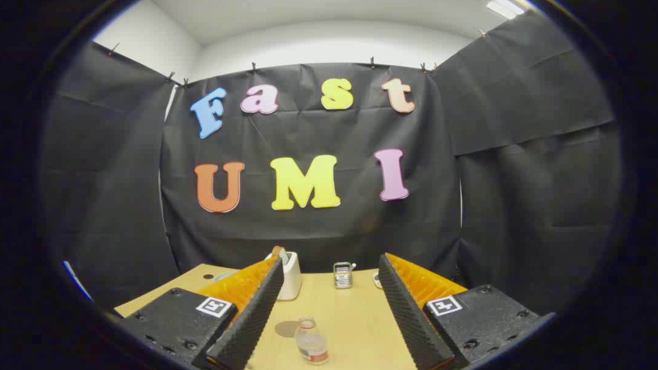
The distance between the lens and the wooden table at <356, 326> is 440 mm.
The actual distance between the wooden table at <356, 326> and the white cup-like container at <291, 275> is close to 312 mm.
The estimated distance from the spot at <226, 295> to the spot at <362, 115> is 1131 mm.
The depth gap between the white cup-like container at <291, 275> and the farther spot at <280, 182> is 346 mm.
